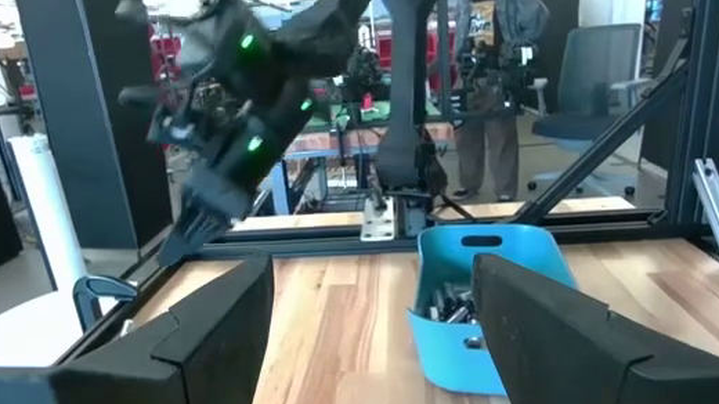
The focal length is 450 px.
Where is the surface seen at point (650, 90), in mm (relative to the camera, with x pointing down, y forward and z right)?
(-142, 583, 371)

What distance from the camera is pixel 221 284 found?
0.083 metres

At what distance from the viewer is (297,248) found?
2.240ft

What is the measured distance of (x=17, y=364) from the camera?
2.624 feet

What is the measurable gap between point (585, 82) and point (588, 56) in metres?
0.184

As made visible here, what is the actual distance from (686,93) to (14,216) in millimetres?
4201

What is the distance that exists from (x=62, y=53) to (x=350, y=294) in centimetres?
296.6

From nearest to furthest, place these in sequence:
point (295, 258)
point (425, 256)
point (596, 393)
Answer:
point (596, 393), point (425, 256), point (295, 258)

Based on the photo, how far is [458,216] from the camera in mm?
771

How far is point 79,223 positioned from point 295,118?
3.275 m

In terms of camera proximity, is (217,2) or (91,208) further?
(91,208)

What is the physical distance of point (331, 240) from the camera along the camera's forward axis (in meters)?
0.687

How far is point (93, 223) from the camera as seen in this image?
3.025m

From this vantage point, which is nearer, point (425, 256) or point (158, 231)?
point (425, 256)

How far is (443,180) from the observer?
0.633m

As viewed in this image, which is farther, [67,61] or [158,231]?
[158,231]

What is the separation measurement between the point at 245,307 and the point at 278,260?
60.8 centimetres

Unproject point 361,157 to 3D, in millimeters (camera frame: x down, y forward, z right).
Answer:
(-170, 1698, 6)

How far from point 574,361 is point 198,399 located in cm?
5.7

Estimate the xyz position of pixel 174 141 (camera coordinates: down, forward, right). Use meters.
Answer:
(-0.050, 0.367, -0.155)

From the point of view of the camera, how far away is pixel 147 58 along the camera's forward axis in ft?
10.313

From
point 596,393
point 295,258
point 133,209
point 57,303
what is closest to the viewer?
point 596,393

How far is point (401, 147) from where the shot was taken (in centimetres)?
60.9
